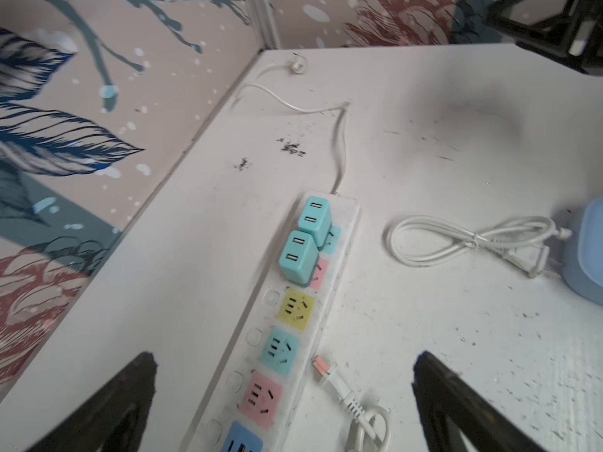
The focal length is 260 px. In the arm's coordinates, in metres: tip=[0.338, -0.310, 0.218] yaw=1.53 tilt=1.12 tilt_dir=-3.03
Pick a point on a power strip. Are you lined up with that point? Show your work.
Power strip: pixel (246, 417)
Spot straight below the gripper: (340, 395)
Error right in the image ≈ -0.088 m
Error up in the image ≈ -0.014 m
Image right, in the arm's axes = (cos(yaw), sin(yaw)) = (cos(1.53), sin(1.53)) = (0.041, 0.999)
Image up, in the arm's axes = (-sin(yaw), cos(yaw)) = (-0.999, 0.041)
Move = error right · image right + error up · image up = -0.088 · (0.041, 0.999) + (-0.014) · (-0.999, 0.041) = (0.010, -0.088) m
Target = tip + move = (0.338, -0.310) + (0.010, -0.088) = (0.348, -0.398) m
Length of the move = √(0.010² + (-0.088)²) = 0.089 m
Lined up (within 0.02 m)? 0.089 ≥ 0.02, so no
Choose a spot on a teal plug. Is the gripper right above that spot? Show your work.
Teal plug: pixel (298, 259)
Spot straight below the gripper: (340, 395)
Error right in the image ≈ -0.019 m
Error up in the image ≈ 0.103 m
Image right, in the arm's axes = (cos(yaw), sin(yaw)) = (cos(1.53), sin(1.53)) = (0.041, 0.999)
Image up, in the arm's axes = (-sin(yaw), cos(yaw)) = (-0.999, 0.041)
Move = error right · image right + error up · image up = -0.019 · (0.041, 0.999) + 0.103 · (-0.999, 0.041) = (-0.104, -0.015) m
Target = tip + move = (0.338, -0.310) + (-0.104, -0.015) = (0.234, -0.325) m
Length of the move = √((-0.104)² + (-0.015)²) = 0.105 m
Lined up (within 0.02 m)? 0.105 ≥ 0.02, so no
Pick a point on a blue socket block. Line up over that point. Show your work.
Blue socket block: pixel (313, 222)
Spot straight below the gripper: (340, 395)
Error right in the image ≈ -0.001 m
Error up in the image ≈ 0.140 m
Image right, in the arm's axes = (cos(yaw), sin(yaw)) = (cos(1.53), sin(1.53)) = (0.041, 0.999)
Image up, in the arm's axes = (-sin(yaw), cos(yaw)) = (-0.999, 0.041)
Move = error right · image right + error up · image up = -0.001 · (0.041, 0.999) + 0.140 · (-0.999, 0.041) = (-0.140, 0.005) m
Target = tip + move = (0.338, -0.310) + (-0.140, 0.005) = (0.198, -0.305) m
Length of the move = √((-0.140)² + 0.005²) = 0.140 m
Already lined up (within 0.02 m)? 0.140 ≥ 0.02, so no
